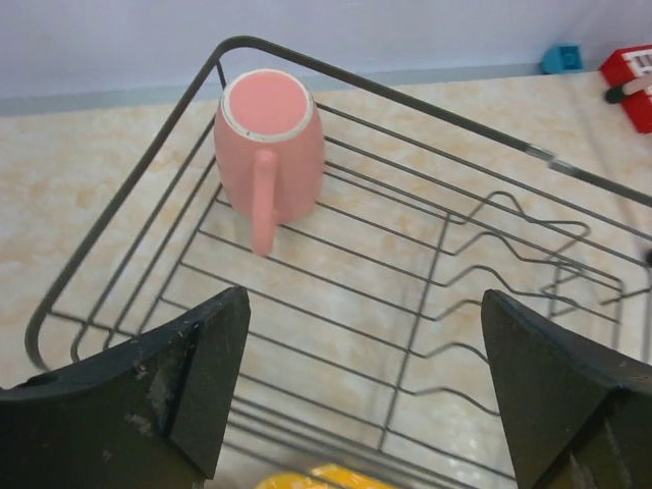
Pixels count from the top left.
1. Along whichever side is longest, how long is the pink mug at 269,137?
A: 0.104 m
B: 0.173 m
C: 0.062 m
A
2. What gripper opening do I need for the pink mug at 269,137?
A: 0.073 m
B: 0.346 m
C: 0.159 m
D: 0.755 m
A
